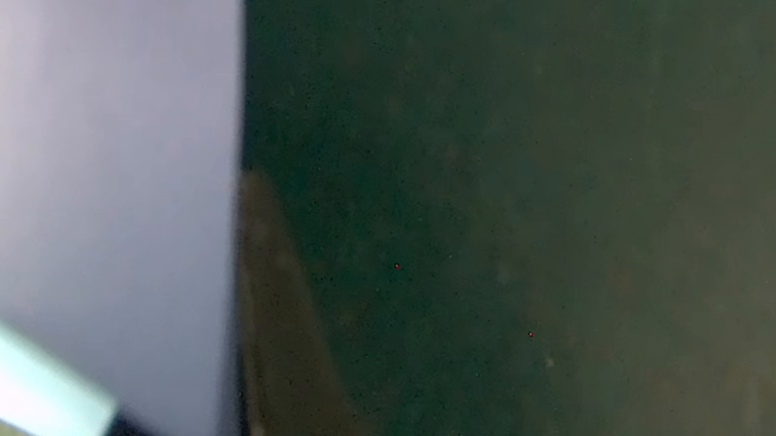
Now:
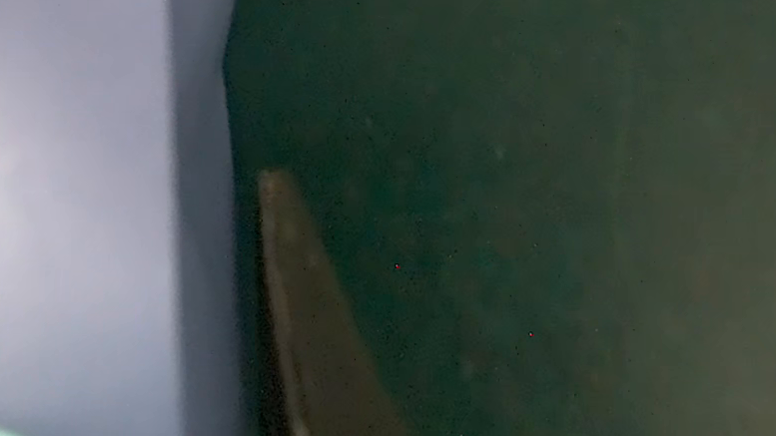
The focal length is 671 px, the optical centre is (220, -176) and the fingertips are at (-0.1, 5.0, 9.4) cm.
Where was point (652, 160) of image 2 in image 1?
[685, 73]
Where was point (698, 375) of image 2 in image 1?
[722, 274]
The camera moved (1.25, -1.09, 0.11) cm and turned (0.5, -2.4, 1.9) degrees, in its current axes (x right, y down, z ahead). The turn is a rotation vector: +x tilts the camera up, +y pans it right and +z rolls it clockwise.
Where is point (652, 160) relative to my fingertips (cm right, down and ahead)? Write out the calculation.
In image 1: (685, 73)
Lens distortion: small
Without the rotation = (685, 73) rotated by (-0.5, 2.4, -1.9) degrees = (738, 71)
Shift in y = 71 - 160 = -89 px
Pixels from centre = 71 - (-176) = 247 px
Depth = (focal length * move down - pixels from centre * move ahead) / shift = (671 * (-1.09) - 247 * 0.11) / (-89) = (-731.39 - 27.17) / (-89) = -758.56 / (-89) = 8.5 cm
Right of the camera: about 5.5 cm
Down from the camera: about 4.0 cm
Offset = (right, down, depth) - fingertips = (5.5, 4.0, 8.5) - (-0.1, 5.0, 9.4) = (5.6, -1.0, -0.9) cm
Between the fingers? no
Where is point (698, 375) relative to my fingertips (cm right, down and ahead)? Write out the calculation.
In image 1: (722, 274)
Lens distortion: small
Without the rotation = (722, 274) rotated by (-0.5, 2.4, -1.9) degrees = (786, 280)
Shift in y = 280 - 375 = -95 px
Pixels from centre = 280 - (-176) = 456 px
Depth = (focal length * move down - pixels from centre * move ahead) / shift = (671 * (-1.09) - 456 * 0.11) / (-95) = (-731.39 - 50.16) / (-95) = -781.55 / (-95) = 8.2 cm
Right of the camera: about 5.9 cm
Down from the camera: about 6.4 cm
Offset = (right, down, depth) - fingertips = (5.9, 6.4, 8.2) - (-0.1, 5.0, 9.4) = (6.0, 1.4, -1.2) cm
Between the fingers? no
